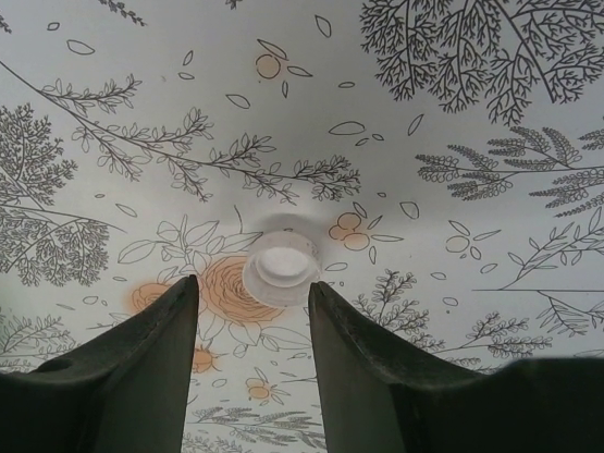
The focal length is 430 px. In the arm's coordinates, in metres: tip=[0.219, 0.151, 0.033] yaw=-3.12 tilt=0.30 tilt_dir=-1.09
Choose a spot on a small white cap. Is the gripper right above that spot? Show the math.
Small white cap: pixel (281, 268)
Spot straight below the gripper: (260, 256)
Error right in the image ≈ 0.009 m
Error up in the image ≈ -0.005 m
Image right, in the arm's axes = (cos(yaw), sin(yaw)) = (cos(-3.12), sin(-3.12)) = (-1.000, -0.022)
Image up, in the arm's axes = (-sin(yaw), cos(yaw)) = (0.022, -1.000)
Move = error right · image right + error up · image up = 0.009 · (-1.000, -0.022) + (-0.005) · (0.022, -1.000) = (-0.009, 0.005) m
Target = tip + move = (0.219, 0.151) + (-0.009, 0.005) = (0.210, 0.156) m
Distance to move = √((-0.009)² + 0.005²) = 0.010 m
Lined up (within 0.02 m)? 0.010 < 0.02, so yes
